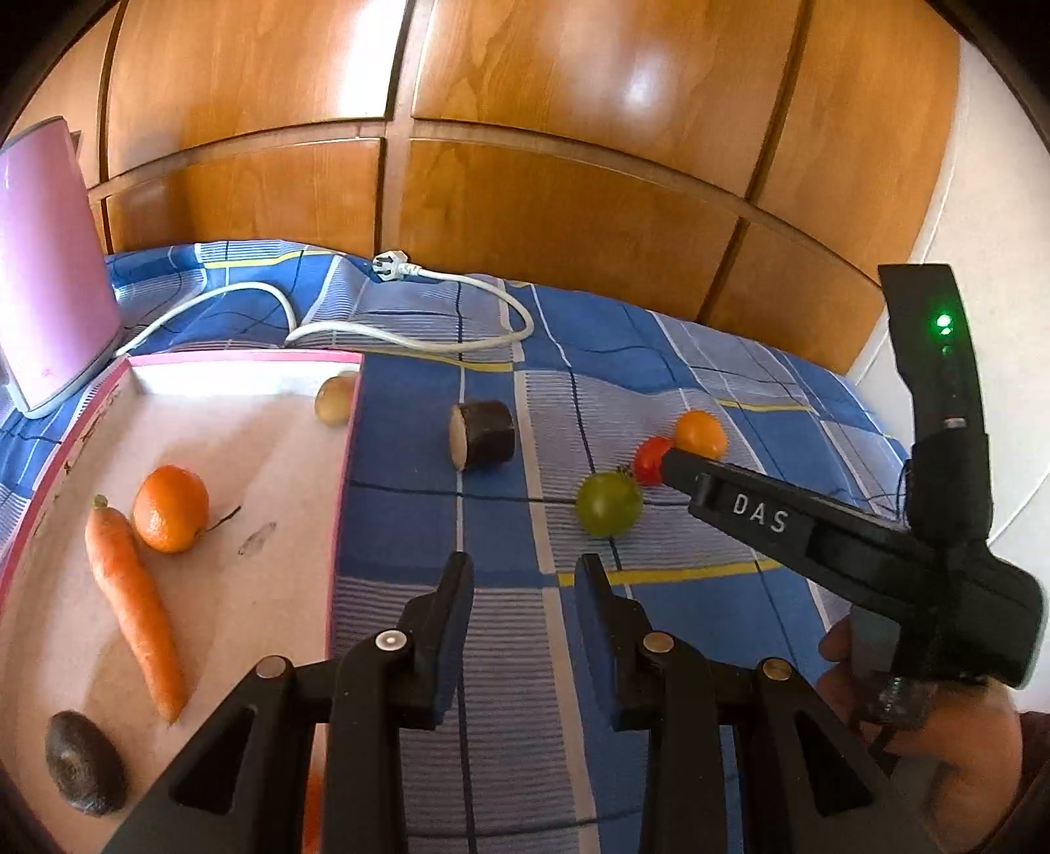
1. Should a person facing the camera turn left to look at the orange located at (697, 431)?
yes
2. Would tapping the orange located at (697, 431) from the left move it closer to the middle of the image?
no
